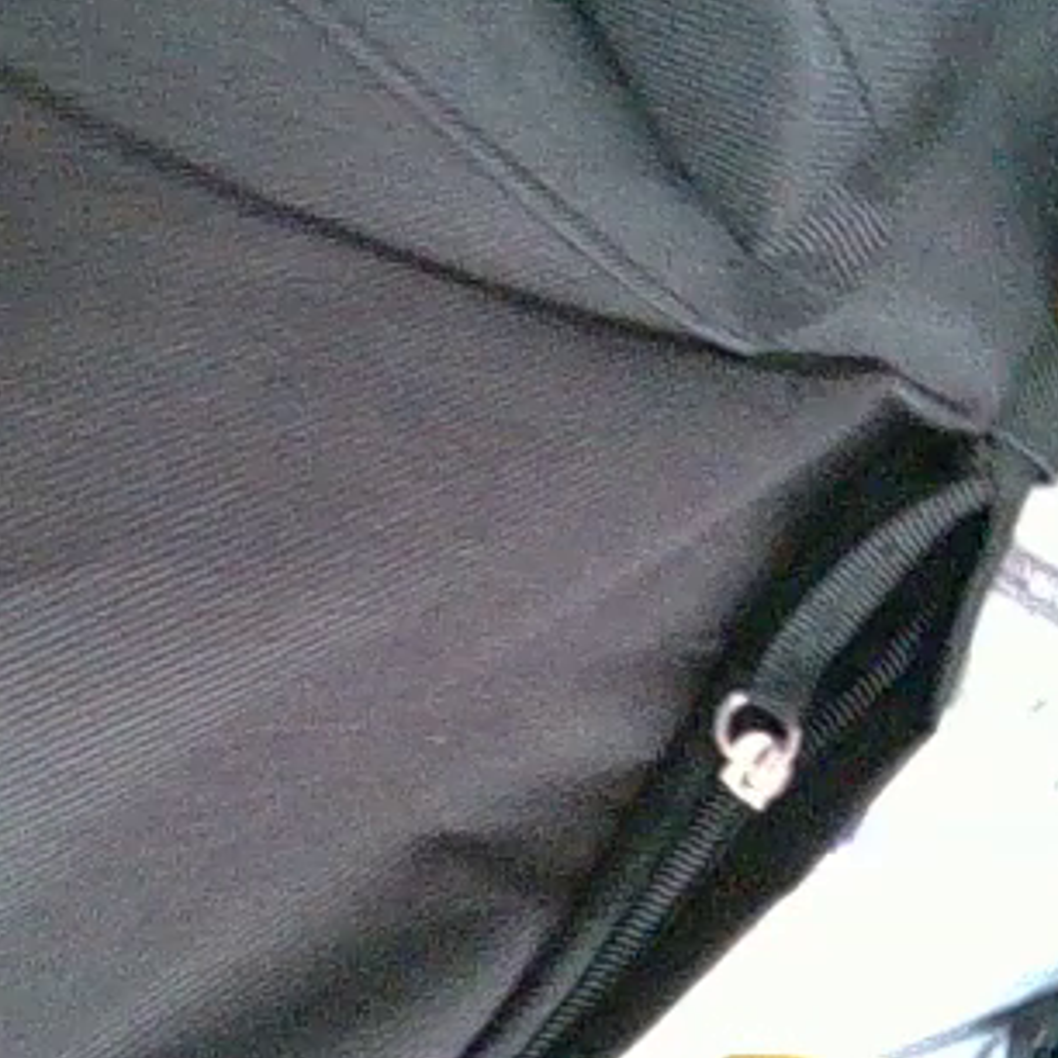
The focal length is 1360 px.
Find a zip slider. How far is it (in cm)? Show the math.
Position in the image: (755, 741)
Edge pixels: (730, 794), (772, 711)
Apparent span = √((772 − 730)² + (794 − 711)²) = 93 px
Physical span ≈ 1.5 cm
Distance = focal length × physical span ÷ apparent span = 1360 × 1.5 ÷ 93 = 21.9 cm
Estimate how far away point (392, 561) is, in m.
0.174
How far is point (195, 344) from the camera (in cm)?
15.7
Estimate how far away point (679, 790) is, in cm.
20.9
